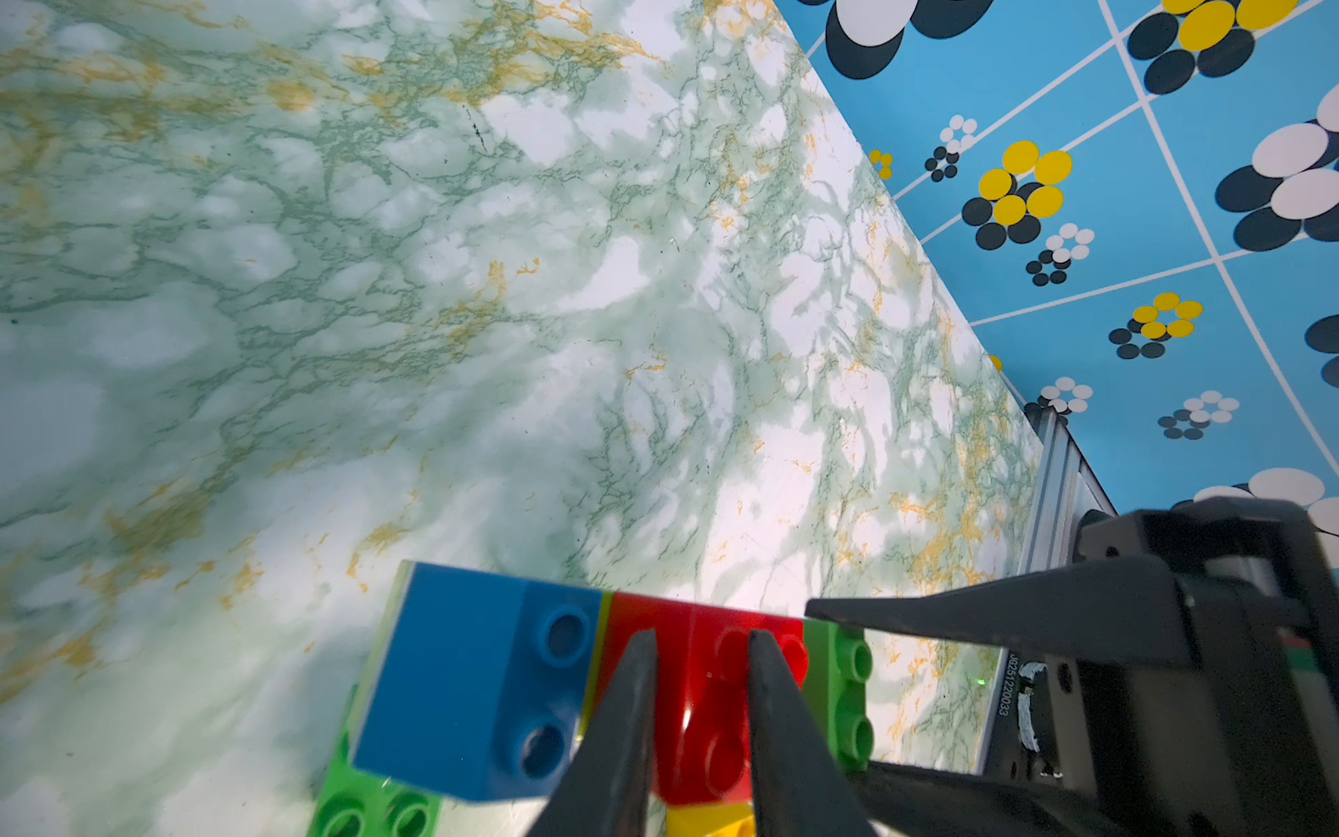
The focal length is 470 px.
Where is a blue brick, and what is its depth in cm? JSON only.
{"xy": [471, 716], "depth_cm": 8.0}
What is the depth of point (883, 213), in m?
0.438
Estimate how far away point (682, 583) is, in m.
0.237
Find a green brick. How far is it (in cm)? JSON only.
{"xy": [839, 652], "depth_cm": 12.3}
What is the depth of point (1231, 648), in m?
0.092
